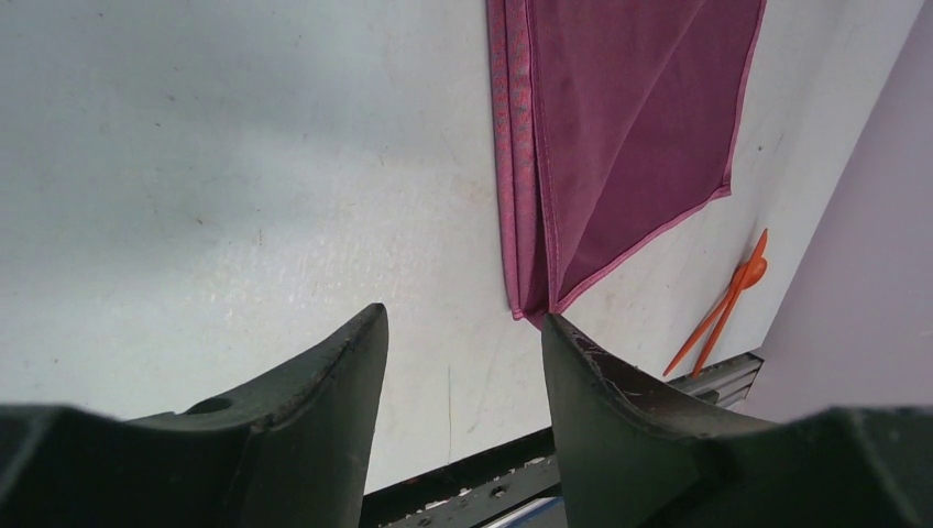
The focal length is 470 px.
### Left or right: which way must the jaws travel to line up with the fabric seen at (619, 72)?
right

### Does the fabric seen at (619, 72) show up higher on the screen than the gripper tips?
yes

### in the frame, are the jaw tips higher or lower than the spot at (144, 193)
lower

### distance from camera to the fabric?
25.2 cm

